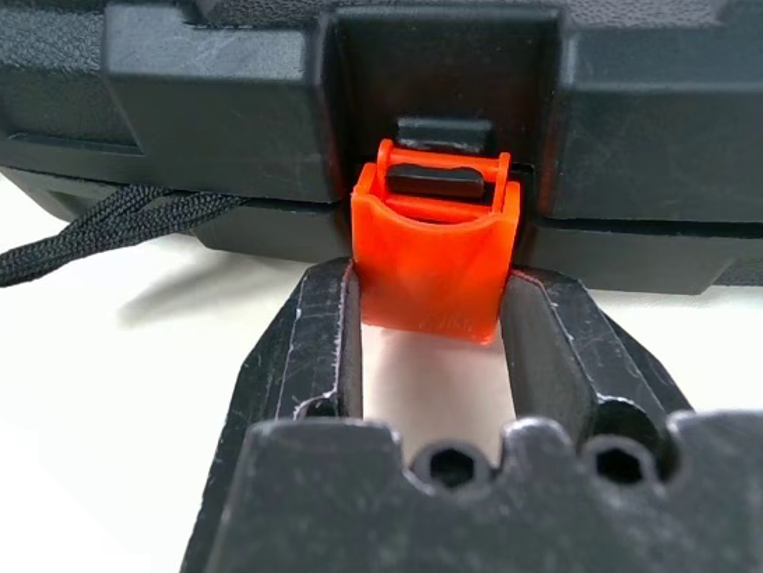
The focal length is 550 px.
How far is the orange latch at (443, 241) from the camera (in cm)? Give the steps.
Actual size ≈ 2.7 cm
Edge pixels: (352, 232), (512, 249)
Apparent size = √((512 - 352)² + (249 - 232)²) = 161 px
Depth = focal length · actual size / apparent size = 550 · 2.7 / 161 = 9.2 cm
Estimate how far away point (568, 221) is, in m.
0.097
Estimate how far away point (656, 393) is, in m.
0.064
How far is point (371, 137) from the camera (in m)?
0.098
